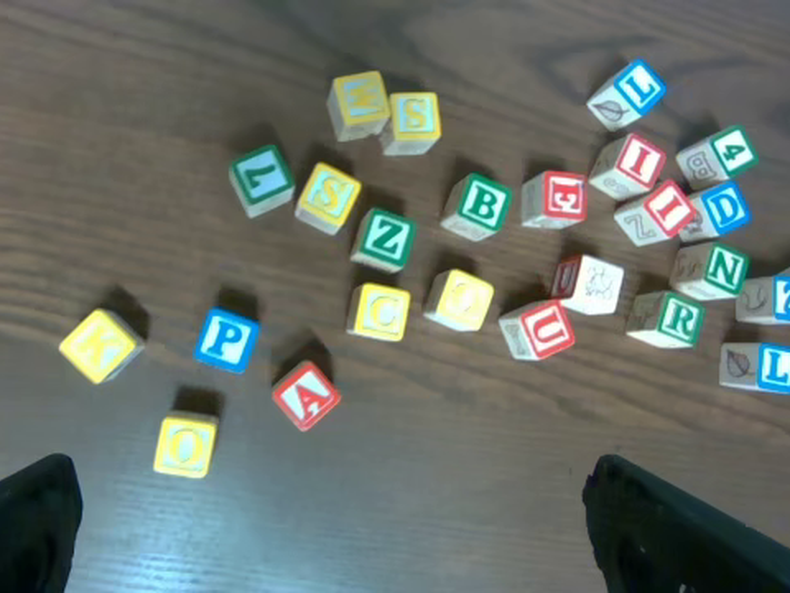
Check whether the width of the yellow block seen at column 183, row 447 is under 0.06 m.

Yes.

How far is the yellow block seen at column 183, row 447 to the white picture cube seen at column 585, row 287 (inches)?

10.4

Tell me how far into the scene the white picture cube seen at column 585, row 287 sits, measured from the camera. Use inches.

13.3

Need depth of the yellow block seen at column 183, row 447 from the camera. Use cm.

29.7

